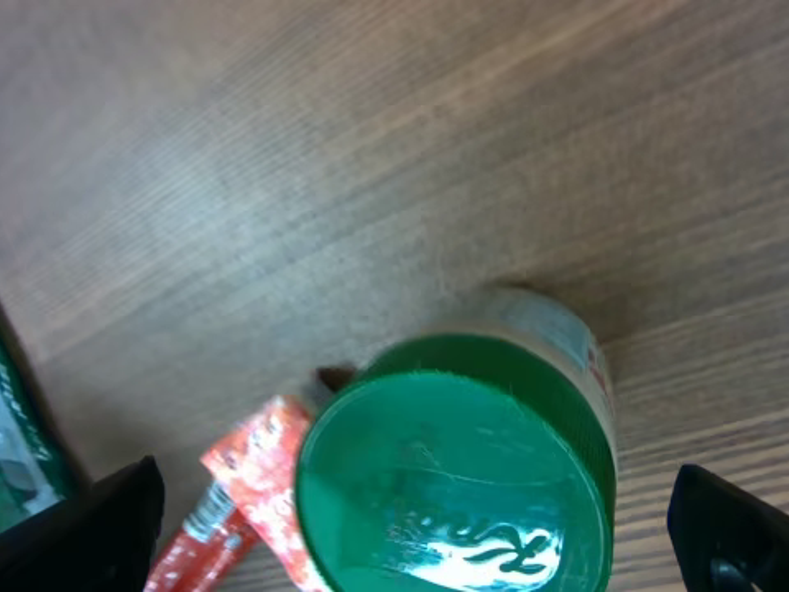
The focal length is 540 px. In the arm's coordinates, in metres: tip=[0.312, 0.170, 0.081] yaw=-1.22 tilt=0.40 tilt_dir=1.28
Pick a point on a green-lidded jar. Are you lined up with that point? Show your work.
Green-lidded jar: at (459, 471)
Where the gripper would land: (428, 468)
Error right in the picture ≈ 0.006 m
Error up in the picture ≈ 0.001 m
Picture right, in the arm's axes = (cos(yaw), sin(yaw)) = (cos(-1.22), sin(-1.22)) = (0.344, -0.939)
Picture up, in the arm's axes = (-sin(yaw), cos(yaw)) = (0.939, 0.344)
Move = error right × picture right + error up × picture up = 0.006 × (0.344, -0.939) + 0.001 × (0.939, 0.344) = (0.003, -0.005) m
Goal = tip + move = (0.312, 0.170) + (0.003, -0.005) = (0.315, 0.165) m
Length of the move = √(0.003² + (-0.005)²) = 0.006 m
Lined up (within 0.02 m)? 0.006 < 0.02, so yes
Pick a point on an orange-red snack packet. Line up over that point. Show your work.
Orange-red snack packet: at (250, 461)
Where the gripper would land: (428, 468)
Error right in the picture ≈ -0.084 m
Error up in the picture ≈ -0.043 m
Picture right, in the arm's axes = (cos(yaw), sin(yaw)) = (cos(-1.22), sin(-1.22)) = (0.344, -0.939)
Picture up, in the arm's axes = (-sin(yaw), cos(yaw)) = (0.939, 0.344)
Move = error right × picture right + error up × picture up = -0.084 × (0.344, -0.939) + (-0.043) × (0.939, 0.344) = (-0.069, 0.064) m
Goal = tip + move = (0.312, 0.170) + (-0.069, 0.064) = (0.243, 0.234) m
Length of the move = √((-0.069)² + 0.064²) = 0.094 m
Already lined up (within 0.02 m)? 0.094 ≥ 0.02, so no
